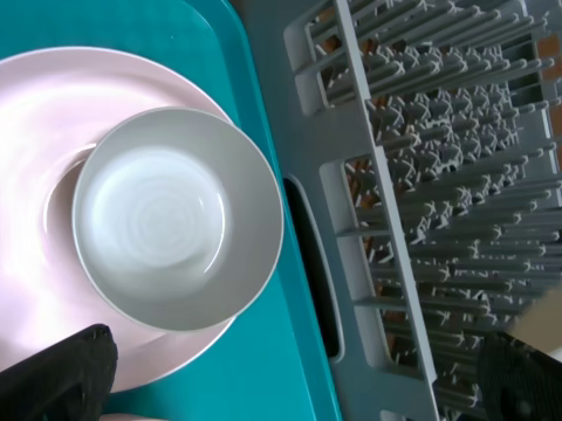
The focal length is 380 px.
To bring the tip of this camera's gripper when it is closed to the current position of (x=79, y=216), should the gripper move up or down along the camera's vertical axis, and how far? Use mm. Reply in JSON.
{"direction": "up", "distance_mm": 31}

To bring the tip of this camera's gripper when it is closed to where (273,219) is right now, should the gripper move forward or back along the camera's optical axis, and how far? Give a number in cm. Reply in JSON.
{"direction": "forward", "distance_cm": 14.5}

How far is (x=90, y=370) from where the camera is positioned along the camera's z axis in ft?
0.28

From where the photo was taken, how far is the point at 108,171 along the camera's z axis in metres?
0.21

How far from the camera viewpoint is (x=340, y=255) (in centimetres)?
27.3

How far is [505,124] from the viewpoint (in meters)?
0.52

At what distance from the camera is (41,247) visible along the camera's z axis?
0.20 metres

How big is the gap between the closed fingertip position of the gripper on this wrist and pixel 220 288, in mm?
144

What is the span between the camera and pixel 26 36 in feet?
0.69

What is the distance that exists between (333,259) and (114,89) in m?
0.18

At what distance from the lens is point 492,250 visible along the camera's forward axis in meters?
0.43

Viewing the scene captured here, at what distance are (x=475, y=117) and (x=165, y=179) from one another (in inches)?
16.15

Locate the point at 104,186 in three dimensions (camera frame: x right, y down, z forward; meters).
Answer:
(-0.098, -0.013, 0.216)

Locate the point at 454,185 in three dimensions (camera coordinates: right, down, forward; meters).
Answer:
(0.191, -0.028, 0.409)

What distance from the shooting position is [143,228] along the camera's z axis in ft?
0.75

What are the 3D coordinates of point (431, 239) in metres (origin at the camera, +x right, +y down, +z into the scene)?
(0.158, 0.030, 0.391)

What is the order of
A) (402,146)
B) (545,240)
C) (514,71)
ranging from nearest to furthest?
(402,146), (545,240), (514,71)

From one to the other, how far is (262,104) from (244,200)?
82 mm

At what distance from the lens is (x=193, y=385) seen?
0.25m

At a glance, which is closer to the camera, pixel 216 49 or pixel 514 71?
pixel 216 49

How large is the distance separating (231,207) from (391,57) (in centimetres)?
24.6

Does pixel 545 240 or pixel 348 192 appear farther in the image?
pixel 545 240

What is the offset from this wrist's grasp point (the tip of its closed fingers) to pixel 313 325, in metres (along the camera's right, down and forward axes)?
(0.022, 0.056, 0.201)

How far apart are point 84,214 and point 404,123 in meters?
0.31

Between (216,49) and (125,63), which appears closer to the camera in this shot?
(125,63)

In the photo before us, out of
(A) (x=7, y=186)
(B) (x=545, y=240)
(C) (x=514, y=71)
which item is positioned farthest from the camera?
(C) (x=514, y=71)

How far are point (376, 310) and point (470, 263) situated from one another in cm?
21.4
